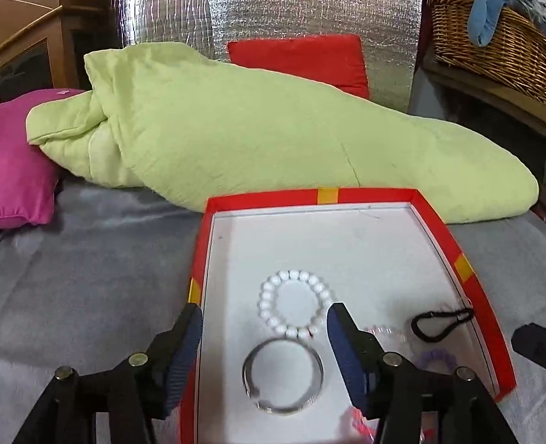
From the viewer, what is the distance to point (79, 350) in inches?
6.90

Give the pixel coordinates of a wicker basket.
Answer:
[500,44]

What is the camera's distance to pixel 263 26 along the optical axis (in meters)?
0.655

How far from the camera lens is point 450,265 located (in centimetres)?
23.8

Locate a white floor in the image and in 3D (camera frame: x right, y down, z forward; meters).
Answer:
(378, 261), at (0.108, 0.039, 0.255)

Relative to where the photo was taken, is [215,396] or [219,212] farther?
[219,212]

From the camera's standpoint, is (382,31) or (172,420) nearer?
(172,420)

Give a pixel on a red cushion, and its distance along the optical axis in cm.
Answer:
(302, 57), 67.0 cm

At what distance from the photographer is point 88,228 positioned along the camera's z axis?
12.83 inches

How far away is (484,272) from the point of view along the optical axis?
25.6 centimetres

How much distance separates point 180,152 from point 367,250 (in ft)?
0.728

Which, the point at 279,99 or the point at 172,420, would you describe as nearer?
the point at 172,420

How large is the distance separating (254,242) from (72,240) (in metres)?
0.271

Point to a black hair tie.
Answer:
[418, 329]

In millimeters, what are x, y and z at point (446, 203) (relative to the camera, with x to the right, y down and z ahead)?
(239, -29, 309)

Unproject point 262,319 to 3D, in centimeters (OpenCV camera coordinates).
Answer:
(-0.9, 8.2, 21.3)

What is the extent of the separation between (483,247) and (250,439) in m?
0.374

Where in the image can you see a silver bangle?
[250,370]

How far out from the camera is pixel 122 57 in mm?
280

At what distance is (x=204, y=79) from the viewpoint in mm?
279

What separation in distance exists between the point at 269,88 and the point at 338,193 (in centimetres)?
14.9

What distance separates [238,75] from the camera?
29.3cm

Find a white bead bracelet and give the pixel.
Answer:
(263, 303)
